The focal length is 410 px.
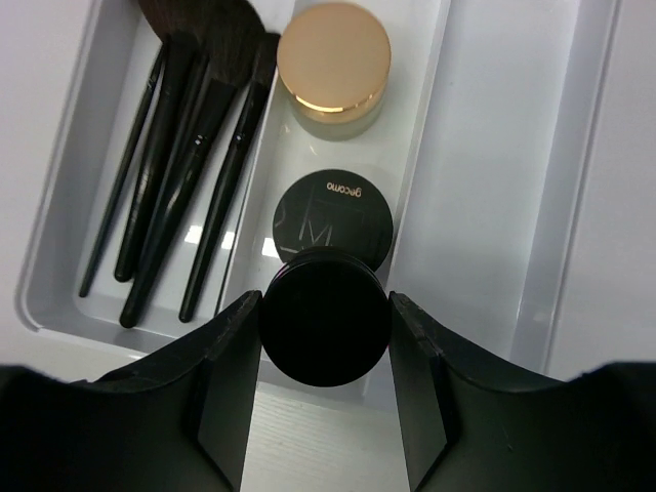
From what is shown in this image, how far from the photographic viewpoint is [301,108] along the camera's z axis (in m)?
0.202

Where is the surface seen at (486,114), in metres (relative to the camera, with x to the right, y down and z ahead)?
(0.095, -0.076, 0.235)

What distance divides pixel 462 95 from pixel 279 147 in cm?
11.2

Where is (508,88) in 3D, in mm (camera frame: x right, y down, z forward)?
(109, -92, 236)

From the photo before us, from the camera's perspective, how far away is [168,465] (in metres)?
0.066

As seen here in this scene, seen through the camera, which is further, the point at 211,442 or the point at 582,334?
the point at 582,334

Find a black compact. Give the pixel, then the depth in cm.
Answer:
[323, 324], 13.9 cm

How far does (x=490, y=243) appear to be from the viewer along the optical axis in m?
0.231

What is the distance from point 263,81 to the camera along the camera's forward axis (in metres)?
0.228

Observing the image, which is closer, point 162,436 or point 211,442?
point 162,436

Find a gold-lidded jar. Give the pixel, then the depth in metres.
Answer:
(334, 62), 0.195 metres

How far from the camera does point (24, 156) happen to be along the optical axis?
248mm

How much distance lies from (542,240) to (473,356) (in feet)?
0.533

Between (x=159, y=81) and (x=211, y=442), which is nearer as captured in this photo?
(x=211, y=442)

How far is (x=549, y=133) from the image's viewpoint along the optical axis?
233mm

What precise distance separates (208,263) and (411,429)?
0.163 meters

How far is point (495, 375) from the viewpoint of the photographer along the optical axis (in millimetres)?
71

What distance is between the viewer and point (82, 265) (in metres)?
0.237

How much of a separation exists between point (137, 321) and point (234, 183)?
0.097m
